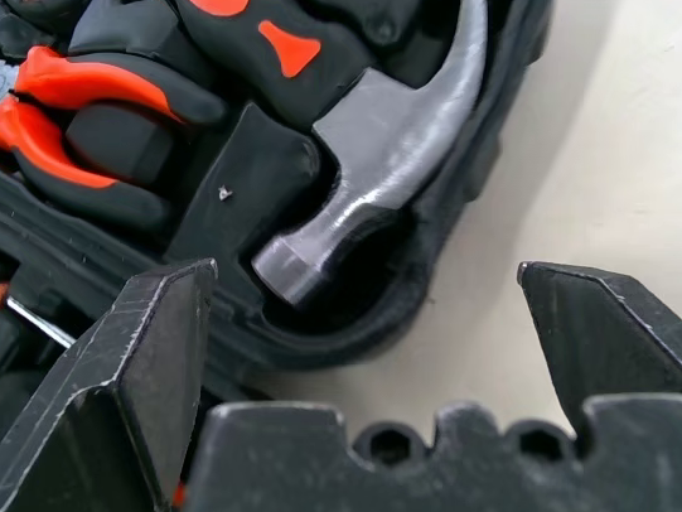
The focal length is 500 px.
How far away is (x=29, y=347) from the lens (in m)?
0.157

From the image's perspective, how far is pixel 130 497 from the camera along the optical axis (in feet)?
0.214

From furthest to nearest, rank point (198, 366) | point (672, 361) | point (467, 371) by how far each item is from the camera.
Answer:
point (467, 371) → point (198, 366) → point (672, 361)

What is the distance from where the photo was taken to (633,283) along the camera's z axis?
0.256 feet

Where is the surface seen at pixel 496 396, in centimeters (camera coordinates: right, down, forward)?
(3.8, 3.4, 12.1)

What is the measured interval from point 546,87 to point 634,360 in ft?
0.324

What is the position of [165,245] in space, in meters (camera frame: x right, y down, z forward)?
(-0.051, -0.003, 0.145)

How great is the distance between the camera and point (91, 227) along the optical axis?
15.3 centimetres

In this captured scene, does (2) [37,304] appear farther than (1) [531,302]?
Yes

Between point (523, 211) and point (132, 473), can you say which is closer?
point (132, 473)

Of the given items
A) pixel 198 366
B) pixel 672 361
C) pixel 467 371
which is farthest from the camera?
pixel 467 371

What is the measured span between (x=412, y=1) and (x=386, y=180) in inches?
2.09

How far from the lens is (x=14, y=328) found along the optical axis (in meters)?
0.156

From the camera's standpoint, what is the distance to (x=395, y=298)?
11.7cm

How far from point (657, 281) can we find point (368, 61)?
9.2 centimetres

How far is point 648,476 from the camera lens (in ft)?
0.152

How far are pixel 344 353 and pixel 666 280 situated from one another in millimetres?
80

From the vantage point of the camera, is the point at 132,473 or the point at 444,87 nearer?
the point at 132,473

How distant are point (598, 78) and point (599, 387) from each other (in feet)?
0.323

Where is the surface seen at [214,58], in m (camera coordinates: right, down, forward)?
(-0.039, -0.061, 0.155)

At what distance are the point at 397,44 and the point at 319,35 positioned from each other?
0.075 feet

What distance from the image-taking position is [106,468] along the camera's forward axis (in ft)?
0.199

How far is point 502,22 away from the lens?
0.416ft
